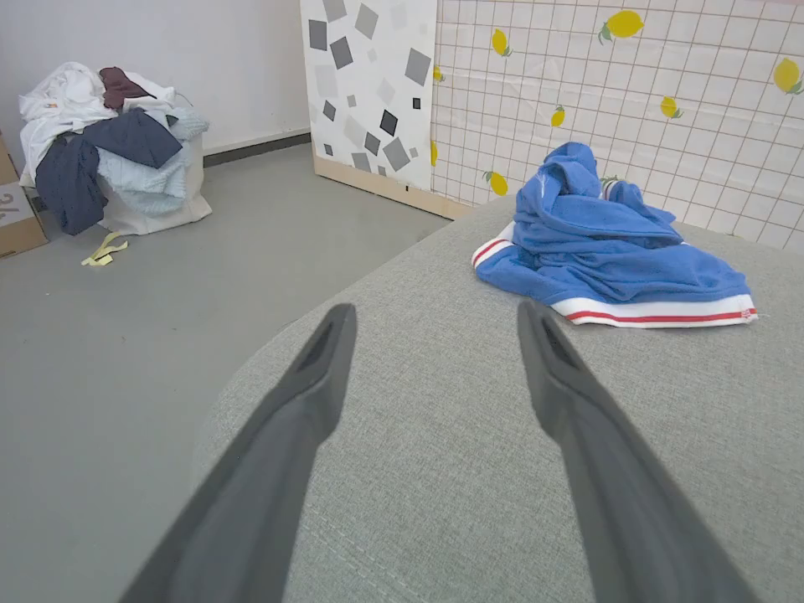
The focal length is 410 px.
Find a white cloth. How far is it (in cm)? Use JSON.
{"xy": [63, 107], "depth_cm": 100.1}
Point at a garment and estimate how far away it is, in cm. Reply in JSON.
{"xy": [591, 254], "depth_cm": 29.7}
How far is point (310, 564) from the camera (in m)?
0.180
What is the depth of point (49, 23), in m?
1.075
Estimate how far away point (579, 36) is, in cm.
85.2
